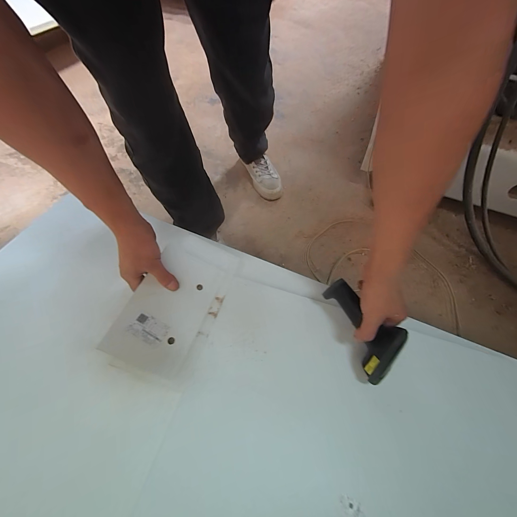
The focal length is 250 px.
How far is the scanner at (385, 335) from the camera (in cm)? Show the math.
Edges: (336, 280), (386, 375)
Actual size ~ 17.5 cm
Size in pixels = sqrt((386 - 336)**2 + (375 - 280)**2) = 107 px
Distance = focal length * actual size / size in pixels = 250 * 17.5 / 107 = 40.9 cm
